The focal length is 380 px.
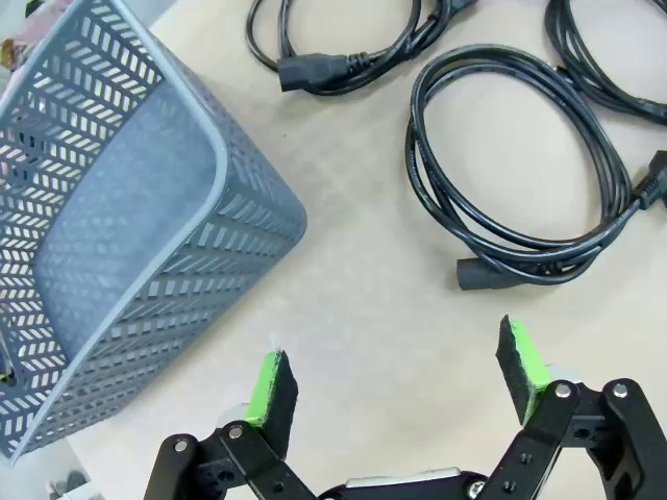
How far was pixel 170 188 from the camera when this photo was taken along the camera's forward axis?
0.924ft

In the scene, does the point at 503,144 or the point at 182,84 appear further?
the point at 503,144

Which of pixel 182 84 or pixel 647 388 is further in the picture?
pixel 647 388

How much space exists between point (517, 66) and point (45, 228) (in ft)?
1.499

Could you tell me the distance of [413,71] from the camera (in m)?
0.243

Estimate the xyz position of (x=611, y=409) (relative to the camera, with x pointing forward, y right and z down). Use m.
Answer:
(0.075, 0.073, 0.041)

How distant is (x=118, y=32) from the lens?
0.222 meters

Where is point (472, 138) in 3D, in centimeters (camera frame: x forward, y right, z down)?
(23.0, 9.1, -7.8)

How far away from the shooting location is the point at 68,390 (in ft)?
0.529

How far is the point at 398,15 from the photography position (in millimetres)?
247

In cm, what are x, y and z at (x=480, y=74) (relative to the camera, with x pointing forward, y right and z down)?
(23.0, 10.2, -12.7)

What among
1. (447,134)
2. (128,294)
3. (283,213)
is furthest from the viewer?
(447,134)

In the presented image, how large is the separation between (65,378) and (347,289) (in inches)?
7.02

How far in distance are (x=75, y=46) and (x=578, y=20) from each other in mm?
388

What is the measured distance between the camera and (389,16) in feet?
0.818

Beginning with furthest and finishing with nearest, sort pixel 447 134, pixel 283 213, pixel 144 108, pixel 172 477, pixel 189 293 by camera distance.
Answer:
pixel 144 108 → pixel 447 134 → pixel 283 213 → pixel 189 293 → pixel 172 477

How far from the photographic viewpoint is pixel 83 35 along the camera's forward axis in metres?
0.203

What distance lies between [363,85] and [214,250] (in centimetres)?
15.4

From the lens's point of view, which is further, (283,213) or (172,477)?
(283,213)

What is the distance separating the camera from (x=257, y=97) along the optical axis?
27.2 centimetres

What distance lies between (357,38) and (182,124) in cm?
15.6

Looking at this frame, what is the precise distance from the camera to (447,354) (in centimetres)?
22.7

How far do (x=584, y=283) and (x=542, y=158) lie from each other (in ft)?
0.282
